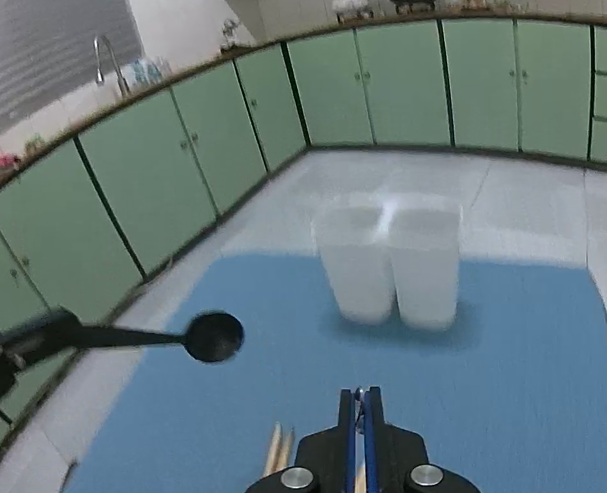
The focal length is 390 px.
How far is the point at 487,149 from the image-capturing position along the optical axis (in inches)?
73.08

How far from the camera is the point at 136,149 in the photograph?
1.504 meters

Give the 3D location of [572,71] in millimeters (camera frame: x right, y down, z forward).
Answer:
(1172, -858, 1351)

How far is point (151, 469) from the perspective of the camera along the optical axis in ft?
1.149

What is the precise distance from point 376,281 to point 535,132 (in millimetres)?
1730

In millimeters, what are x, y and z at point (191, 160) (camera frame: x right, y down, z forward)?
(-523, -404, 1743)

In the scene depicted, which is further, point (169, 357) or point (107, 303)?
point (107, 303)

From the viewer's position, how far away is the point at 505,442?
276 millimetres

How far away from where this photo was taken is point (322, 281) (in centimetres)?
53.0

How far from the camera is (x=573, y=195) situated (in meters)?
1.406

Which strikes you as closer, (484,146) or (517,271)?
(517,271)

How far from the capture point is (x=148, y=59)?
1.996 m

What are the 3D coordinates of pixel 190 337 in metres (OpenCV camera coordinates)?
(-0.073, 0.056, 0.238)

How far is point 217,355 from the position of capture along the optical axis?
25.1 centimetres

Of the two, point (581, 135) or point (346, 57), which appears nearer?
point (581, 135)

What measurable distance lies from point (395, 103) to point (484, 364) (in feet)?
6.265

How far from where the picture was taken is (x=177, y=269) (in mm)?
1710

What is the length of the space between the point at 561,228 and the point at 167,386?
4.645 feet

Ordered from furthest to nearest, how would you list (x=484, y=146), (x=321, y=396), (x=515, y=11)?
(x=484, y=146), (x=515, y=11), (x=321, y=396)

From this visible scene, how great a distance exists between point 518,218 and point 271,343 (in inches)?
50.59

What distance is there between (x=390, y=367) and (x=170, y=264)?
1543 mm

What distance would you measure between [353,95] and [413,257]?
1959mm

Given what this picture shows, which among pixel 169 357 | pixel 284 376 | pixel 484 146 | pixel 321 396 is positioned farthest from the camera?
pixel 484 146
